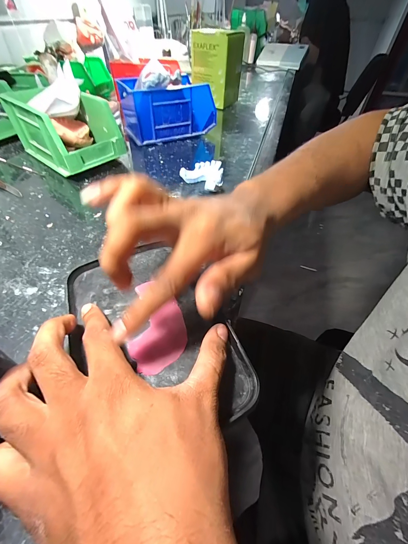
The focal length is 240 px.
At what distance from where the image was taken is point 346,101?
1.635 metres

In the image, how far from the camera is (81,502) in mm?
102

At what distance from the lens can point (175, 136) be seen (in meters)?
0.478

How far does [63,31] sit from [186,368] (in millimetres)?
1043

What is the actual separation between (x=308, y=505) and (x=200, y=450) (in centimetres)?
27.1

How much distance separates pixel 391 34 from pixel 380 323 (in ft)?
6.928

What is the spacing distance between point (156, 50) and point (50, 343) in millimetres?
1192

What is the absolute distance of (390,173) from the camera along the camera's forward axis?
0.868 ft

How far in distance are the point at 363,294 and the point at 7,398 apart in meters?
1.421

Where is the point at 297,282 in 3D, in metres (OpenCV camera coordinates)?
(0.496, 0.057, 1.263)

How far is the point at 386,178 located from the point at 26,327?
0.395 meters

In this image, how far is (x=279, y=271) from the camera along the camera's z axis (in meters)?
1.285

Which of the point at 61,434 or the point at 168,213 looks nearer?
the point at 61,434

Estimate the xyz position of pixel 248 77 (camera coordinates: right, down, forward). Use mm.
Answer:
(206, -909, 1111)

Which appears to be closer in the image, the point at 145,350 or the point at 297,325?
the point at 145,350

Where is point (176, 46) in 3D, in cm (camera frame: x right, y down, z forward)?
(-12.1, -99.5, 104.6)

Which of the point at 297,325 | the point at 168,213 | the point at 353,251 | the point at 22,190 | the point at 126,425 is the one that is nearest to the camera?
the point at 126,425

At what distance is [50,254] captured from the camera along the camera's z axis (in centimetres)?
25.9

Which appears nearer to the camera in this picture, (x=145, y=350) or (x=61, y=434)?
(x=61, y=434)

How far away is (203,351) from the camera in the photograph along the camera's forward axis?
0.170m

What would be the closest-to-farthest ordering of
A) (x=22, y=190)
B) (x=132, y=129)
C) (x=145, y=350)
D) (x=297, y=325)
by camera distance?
(x=145, y=350) → (x=22, y=190) → (x=132, y=129) → (x=297, y=325)

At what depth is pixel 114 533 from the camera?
0.301 feet

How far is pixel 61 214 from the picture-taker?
30.9 cm
